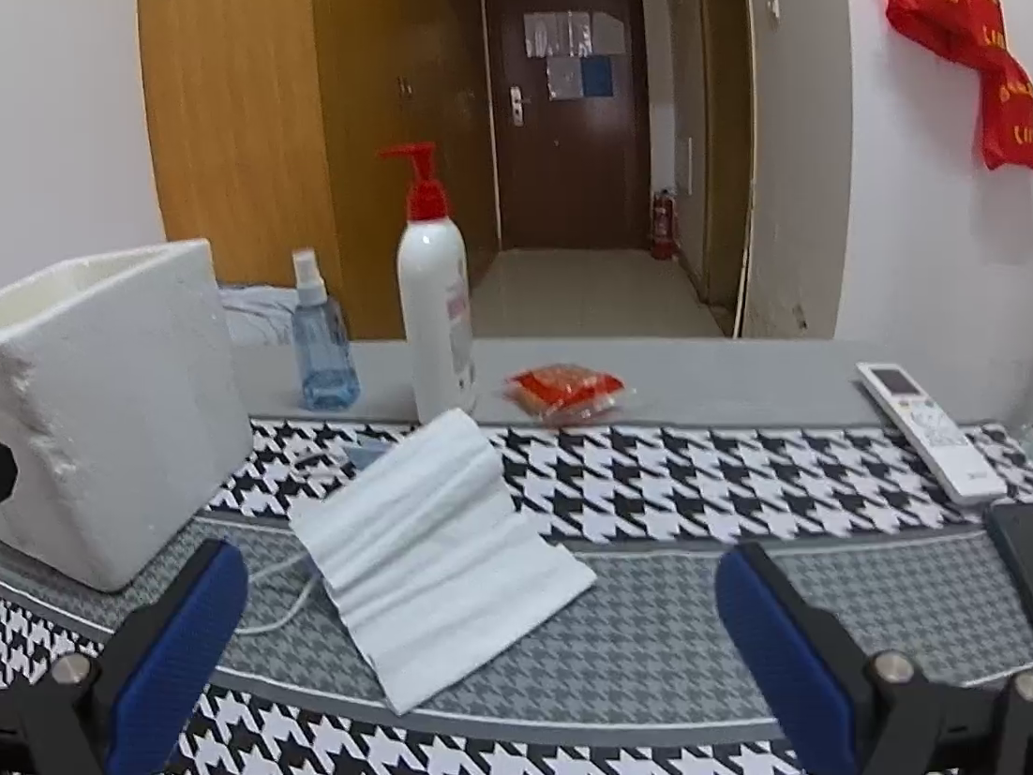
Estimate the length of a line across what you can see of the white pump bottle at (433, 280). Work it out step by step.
Actual size ≈ 5.0 cm
Opposite edges: (396, 284), (468, 277)
Size in the image = √((468 − 396)² + (284 − 277)²) = 72 px
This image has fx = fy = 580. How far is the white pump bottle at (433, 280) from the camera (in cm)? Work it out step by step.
Distance from the camera = focal length × actual size ÷ size in the image = 580 × 5.0 ÷ 72 = 40.3 cm
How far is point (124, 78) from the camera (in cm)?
122.8
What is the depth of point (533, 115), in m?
3.482
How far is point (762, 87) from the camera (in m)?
1.567
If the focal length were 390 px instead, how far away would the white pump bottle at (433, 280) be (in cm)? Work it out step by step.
Distance from the camera = focal length × actual size ÷ size in the image = 390 × 5.0 ÷ 72 = 27.1 cm
